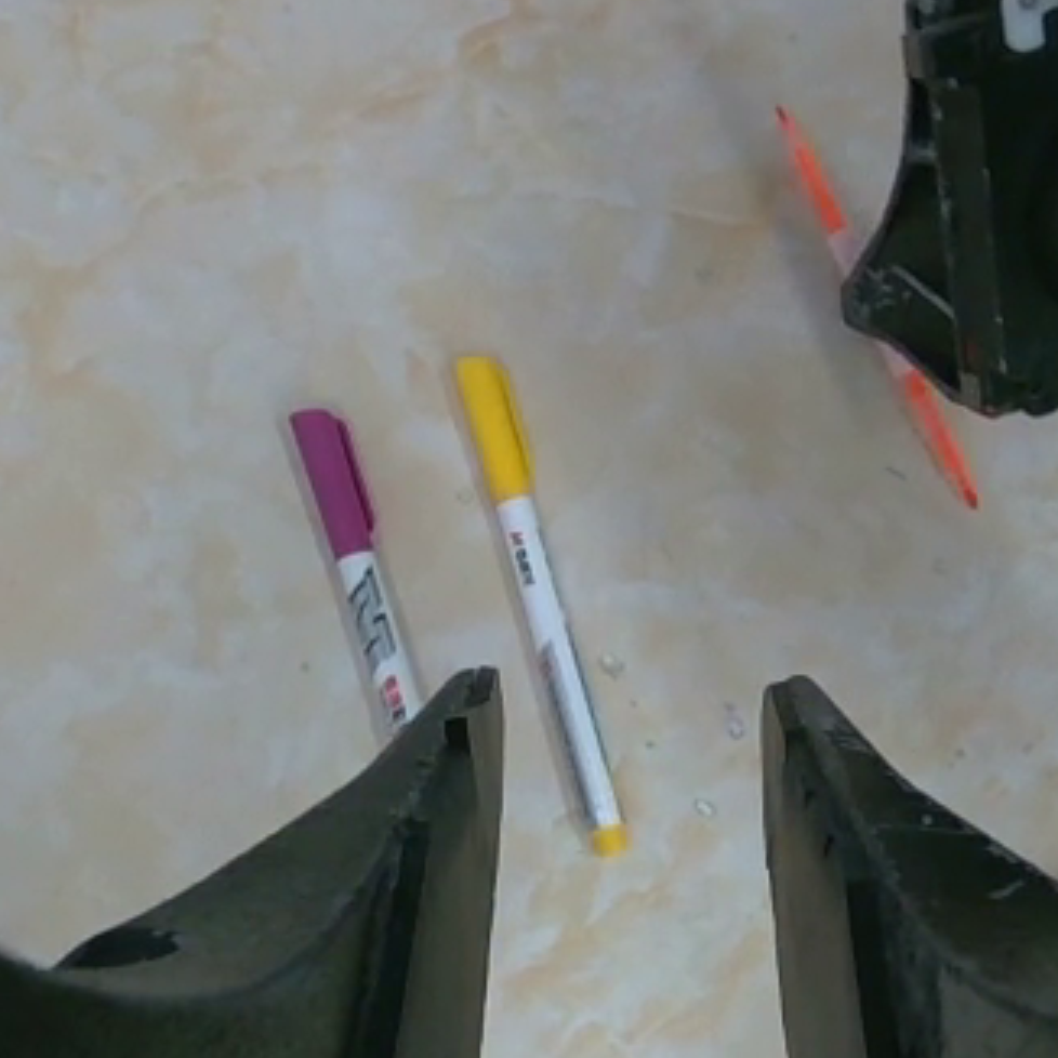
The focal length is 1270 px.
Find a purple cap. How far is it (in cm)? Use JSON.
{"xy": [322, 433], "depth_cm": 34.3}
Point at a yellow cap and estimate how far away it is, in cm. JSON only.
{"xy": [488, 391], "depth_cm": 35.4}
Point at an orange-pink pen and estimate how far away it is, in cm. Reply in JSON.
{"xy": [825, 196], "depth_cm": 39.4}
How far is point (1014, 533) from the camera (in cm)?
38.7
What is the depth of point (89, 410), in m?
0.341
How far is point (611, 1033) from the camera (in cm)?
33.6
